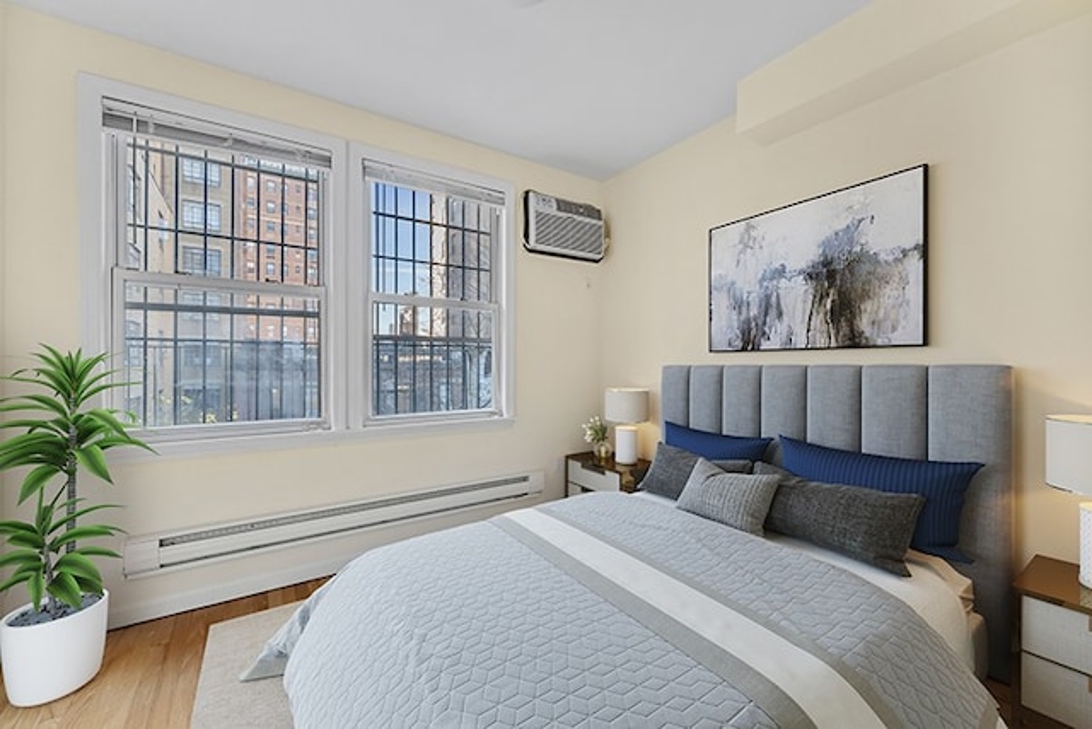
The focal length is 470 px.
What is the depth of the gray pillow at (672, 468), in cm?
249.2
